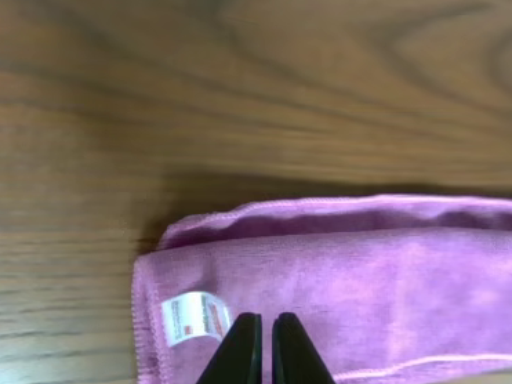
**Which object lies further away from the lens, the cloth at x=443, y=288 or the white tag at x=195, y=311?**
cloth

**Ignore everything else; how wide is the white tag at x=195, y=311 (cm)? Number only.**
2

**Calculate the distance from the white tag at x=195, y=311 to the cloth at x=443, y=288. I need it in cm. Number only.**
15

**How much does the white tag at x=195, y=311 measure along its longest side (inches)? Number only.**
1

